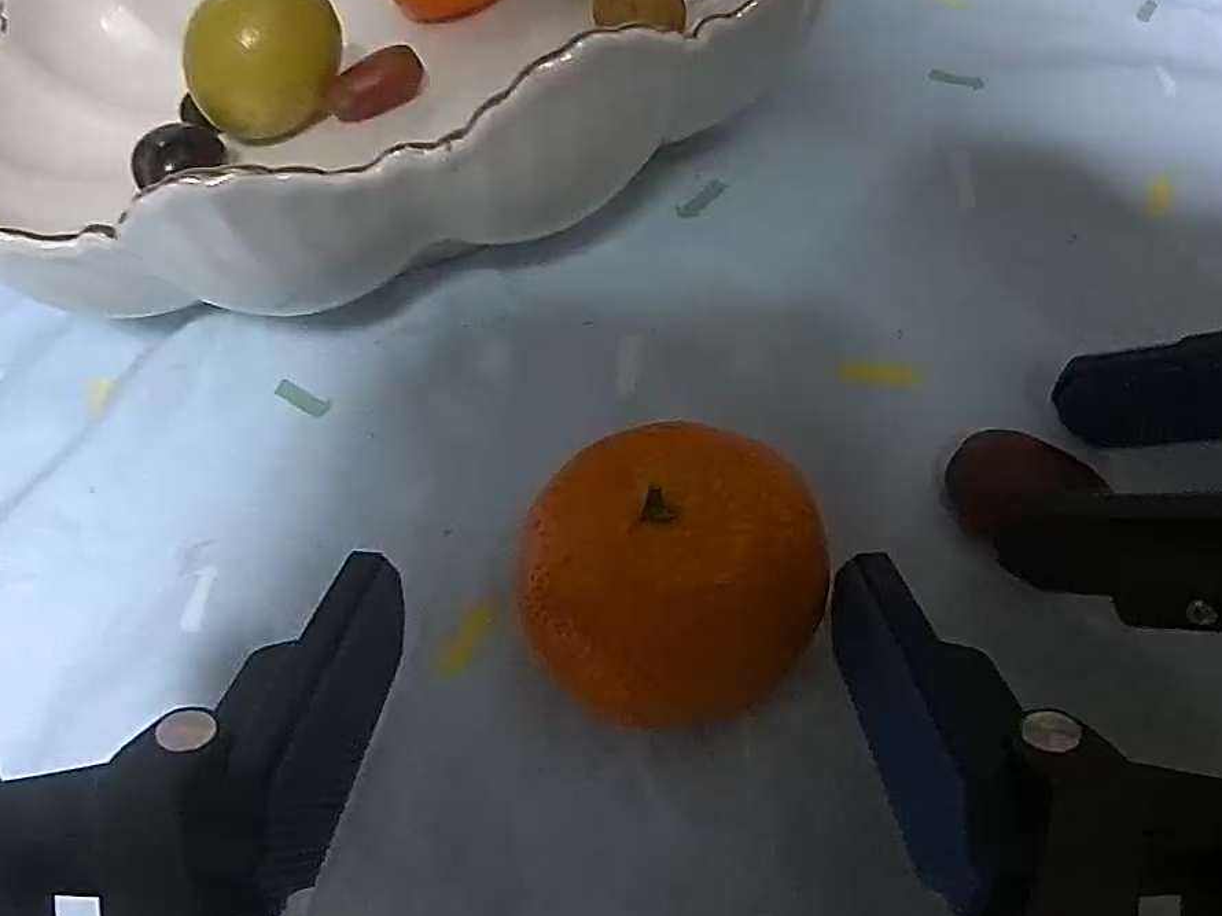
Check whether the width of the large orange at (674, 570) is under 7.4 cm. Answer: yes
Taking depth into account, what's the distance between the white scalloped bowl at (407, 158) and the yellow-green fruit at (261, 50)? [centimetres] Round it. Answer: 11
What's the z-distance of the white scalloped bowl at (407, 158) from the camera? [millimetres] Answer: 125
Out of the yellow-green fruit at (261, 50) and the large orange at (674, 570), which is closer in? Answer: large orange
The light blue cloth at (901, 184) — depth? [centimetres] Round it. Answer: 19
